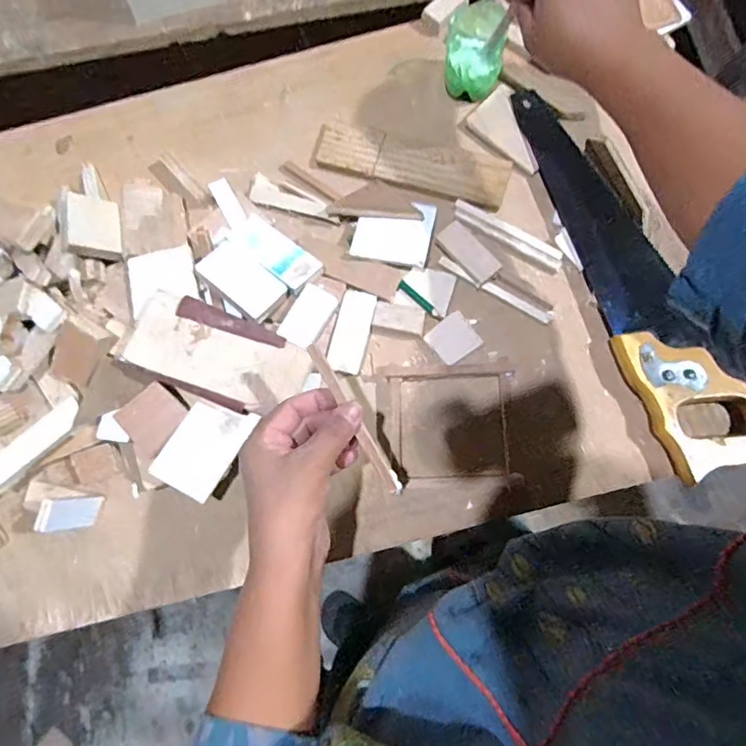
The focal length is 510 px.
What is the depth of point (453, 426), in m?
0.46
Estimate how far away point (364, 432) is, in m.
0.37
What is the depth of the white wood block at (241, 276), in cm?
48.2
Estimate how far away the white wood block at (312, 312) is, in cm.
47.7
